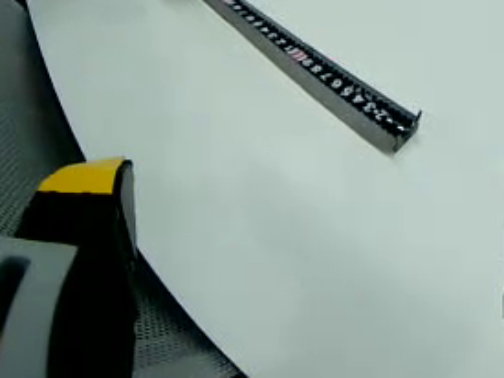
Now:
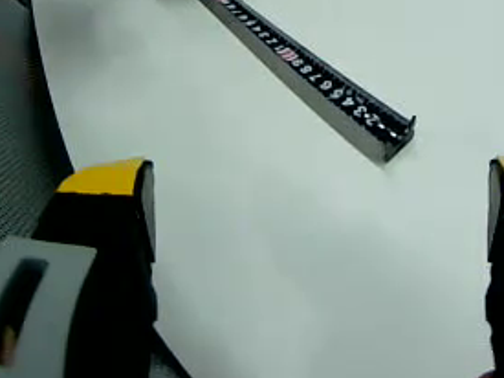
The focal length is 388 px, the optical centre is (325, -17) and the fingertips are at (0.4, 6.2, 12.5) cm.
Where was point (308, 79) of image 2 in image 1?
[320, 78]
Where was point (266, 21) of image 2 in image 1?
[273, 21]
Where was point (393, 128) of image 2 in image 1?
[400, 122]
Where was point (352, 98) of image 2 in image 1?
[362, 95]
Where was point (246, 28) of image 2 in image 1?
[254, 28]
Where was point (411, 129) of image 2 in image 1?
[416, 123]
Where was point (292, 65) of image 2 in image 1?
[302, 64]
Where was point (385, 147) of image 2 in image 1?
[395, 139]
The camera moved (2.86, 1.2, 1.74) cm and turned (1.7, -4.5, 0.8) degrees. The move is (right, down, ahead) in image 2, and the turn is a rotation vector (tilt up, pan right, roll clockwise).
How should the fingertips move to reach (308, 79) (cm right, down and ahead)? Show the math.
In image 1: (320, 78)
Lens distortion: small
Without the rotation = (320, 78) rotated by (-1.7, 4.5, -0.8) degrees = (352, 90)
Parallax in x = 352 - 308 = 44 px
Pixels from centre = 352 - 325 = 27 px
Depth = (focal length * move right - pixels from centre * move ahead) / parallax = (388 * 2.86 - 27 * 1.74) / 44 = (1109.68 - 46.98) / 44 = 1062.7 / 44 = 24.2 cm
Right of the camera = (x - centre x) * depth / focal length = (308 - 325) * 24.2 / 388 = -1.1 cm
Down from the camera = (y - centre y) * depth / focal length = (79 - (-17)) * 24.2 / 388 = 6.0 cm
Offset = (right, down, depth) - fingertips = (-1.1, 6.0, 24.2) - (0.4, 6.2, 12.5) = (-1.5, -0.2, 11.7) cm
Is that point where the fingertips would close? no
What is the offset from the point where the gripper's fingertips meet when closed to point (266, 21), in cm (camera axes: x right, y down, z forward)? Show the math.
In image 1: (273, 21)
Lens distortion: small
Without the rotation = (273, 21) rotated by (-1.7, 4.5, -0.8) degrees = (304, 33)
Parallax in x = 304 - 266 = 38 px
Pixels from centre = 304 - 325 = -21 px
Depth = (focal length * move right - pixels from centre * move ahead) / parallax = (388 * 2.86 - (-21) * 1.74) / 38 = (1109.68 - (-36.54)) / 38 = 1146.22 / 38 = 30.2 cm
Right of the camera = (x - centre x) * depth / focal length = (266 - 325) * 30.2 / 388 = -4.6 cm
Down from the camera = (y - centre y) * depth / focal length = (21 - (-17)) * 30.2 / 388 = 3.0 cm
Offset = (right, down, depth) - fingertips = (-4.6, 3.0, 30.2) - (0.4, 6.2, 12.5) = (-5.0, -3.2, 17.7) cm
Is that point where the fingertips would close? no
